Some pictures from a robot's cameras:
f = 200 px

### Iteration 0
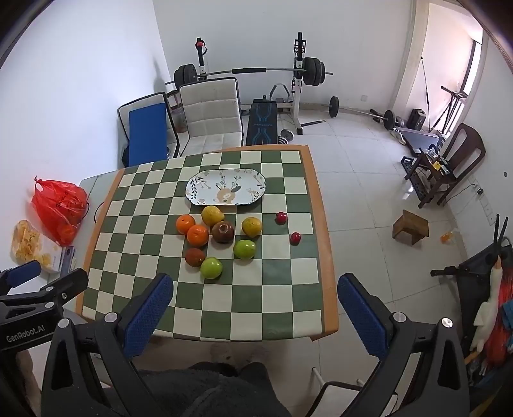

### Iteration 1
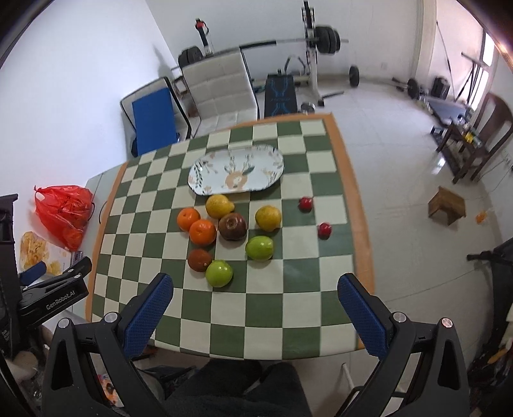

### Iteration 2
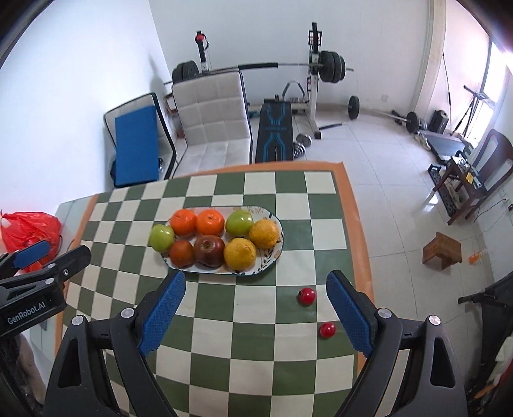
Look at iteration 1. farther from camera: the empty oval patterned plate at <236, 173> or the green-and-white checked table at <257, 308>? Of the empty oval patterned plate at <236, 173> and the green-and-white checked table at <257, 308>, the one farther from the camera is the empty oval patterned plate.
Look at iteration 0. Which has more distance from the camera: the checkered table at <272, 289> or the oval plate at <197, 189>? Of the oval plate at <197, 189> and the checkered table at <272, 289>, the more distant from the viewpoint is the oval plate.
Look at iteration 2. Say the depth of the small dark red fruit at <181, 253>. From where the picture was taken, the small dark red fruit at <181, 253> is about 36.6 centimetres away.
